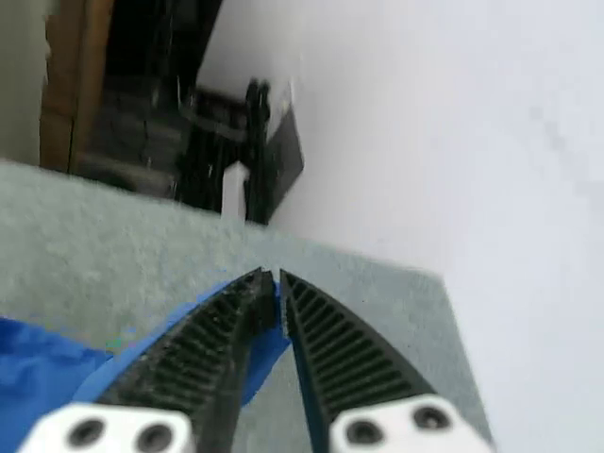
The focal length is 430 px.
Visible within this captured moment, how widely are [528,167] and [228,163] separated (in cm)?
93.2

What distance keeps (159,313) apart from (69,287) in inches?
3.26

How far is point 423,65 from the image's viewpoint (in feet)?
2.365

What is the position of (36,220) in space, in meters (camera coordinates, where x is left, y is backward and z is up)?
(0.251, -0.415, -0.001)

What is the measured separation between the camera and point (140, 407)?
0.082 metres

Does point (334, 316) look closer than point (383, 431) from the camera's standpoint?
No

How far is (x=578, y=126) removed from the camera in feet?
1.516

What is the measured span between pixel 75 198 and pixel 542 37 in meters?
0.568

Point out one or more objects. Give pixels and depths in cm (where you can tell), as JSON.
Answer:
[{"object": "dark stand", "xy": [250, 156], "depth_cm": 127.5}, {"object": "blue shirt", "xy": [57, 362]}]

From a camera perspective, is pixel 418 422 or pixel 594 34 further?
pixel 594 34

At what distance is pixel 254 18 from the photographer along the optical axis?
1.244 metres

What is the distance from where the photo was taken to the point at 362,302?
0.506 metres

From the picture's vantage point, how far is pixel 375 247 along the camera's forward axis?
0.748 m

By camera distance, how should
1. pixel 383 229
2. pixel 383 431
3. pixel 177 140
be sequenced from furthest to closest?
pixel 177 140
pixel 383 229
pixel 383 431

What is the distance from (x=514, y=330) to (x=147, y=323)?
399mm

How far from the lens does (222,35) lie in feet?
4.167

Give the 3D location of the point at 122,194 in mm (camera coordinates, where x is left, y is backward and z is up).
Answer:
(190, -469, 27)

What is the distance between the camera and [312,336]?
0.341ft
